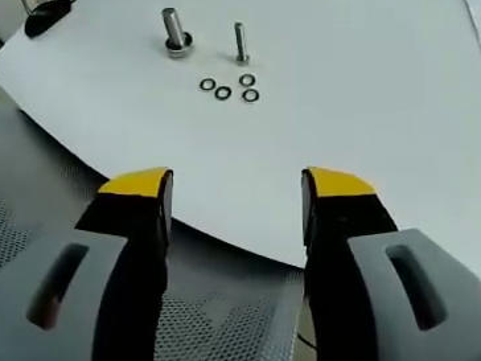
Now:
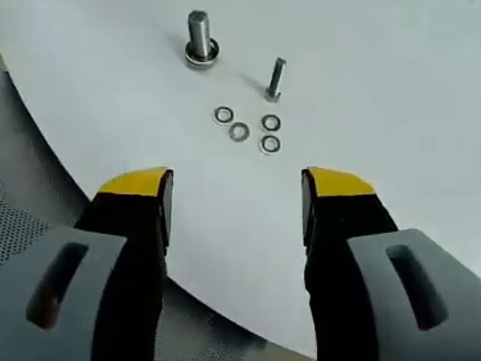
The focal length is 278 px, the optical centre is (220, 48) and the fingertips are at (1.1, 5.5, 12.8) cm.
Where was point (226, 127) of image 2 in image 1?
[211, 92]
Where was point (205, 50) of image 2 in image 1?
[181, 39]
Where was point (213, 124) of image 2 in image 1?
[200, 93]
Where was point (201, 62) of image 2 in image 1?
[179, 50]
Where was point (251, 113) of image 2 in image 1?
[230, 77]
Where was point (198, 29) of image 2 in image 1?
[171, 21]
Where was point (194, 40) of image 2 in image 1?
[171, 32]
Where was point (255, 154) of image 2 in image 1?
[239, 106]
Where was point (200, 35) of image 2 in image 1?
[173, 25]
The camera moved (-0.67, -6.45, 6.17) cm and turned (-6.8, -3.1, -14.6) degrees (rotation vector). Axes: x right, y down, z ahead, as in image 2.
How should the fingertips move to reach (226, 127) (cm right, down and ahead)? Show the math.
Same point in image 1: (211, 92)
Lens distortion: small
With the camera's turn undone = (211, 92) rotated by (6.8, 3.1, 14.6) degrees = (219, 57)
Disparity in y = 57 - 127 = -70 px
Pixels from centre = 57 - 48 = 9 px
Depth = (focal length * move down - pixels from centre * move ahead) / disparity = (278 * (-6.45) - 9 * 6.17) / (-70) = (-1793.1 - 55.53) / (-70) = -1848.63 / (-70) = 26.4 cm
Right of the camera ≈ 0.6 cm
Down from the camera ≈ 7.7 cm
Offset = (right, down, depth) - fingertips = (0.6, 7.7, 26.4) - (1.1, 5.5, 12.8) = (-0.5, 2.2, 13.6) cm
Is that point where the fingertips would close? no
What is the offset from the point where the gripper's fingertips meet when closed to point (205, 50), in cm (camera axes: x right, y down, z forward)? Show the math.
Same point in image 1: (181, 39)
Lens distortion: small
With the camera's turn undone = (181, 39) rotated by (6.8, 3.1, 14.6) degrees = (203, -2)
Disparity in y = -2 - 50 = -52 px
Pixels from centre = -2 - 48 = -50 px
Depth = (focal length * move down - pixels from centre * move ahead) / disparity = (278 * (-6.45) - (-50) * 6.17) / (-52) = (-1793.1 - (-308.5)) / (-52) = -1484.6 / (-52) = 28.5 cm
Right of the camera = (x - centre x) * depth / focal length = (205 - 220) * 28.5 / 278 = -1.5 cm
Down from the camera = (y - centre y) * depth / focal length = (50 - 48) * 28.5 / 278 = 0.2 cm
Offset = (right, down, depth) - fingertips = (-1.5, 0.2, 28.5) - (1.1, 5.5, 12.8) = (-2.6, -5.3, 15.7) cm
Is that point where the fingertips would close? no
